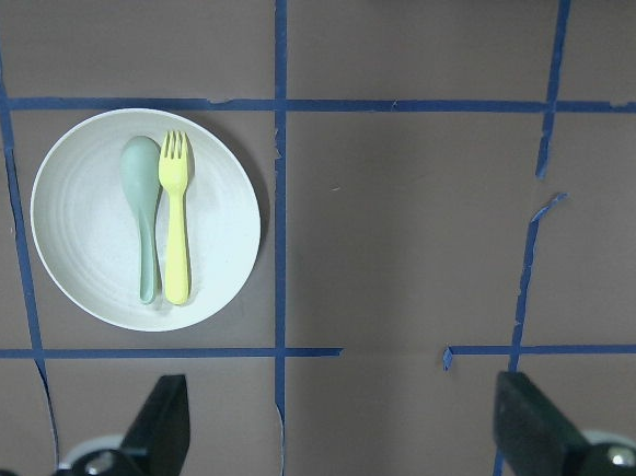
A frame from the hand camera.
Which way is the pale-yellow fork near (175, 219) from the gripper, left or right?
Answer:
left
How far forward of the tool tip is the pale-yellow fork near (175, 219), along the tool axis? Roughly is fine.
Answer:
Something like 0.31 m.
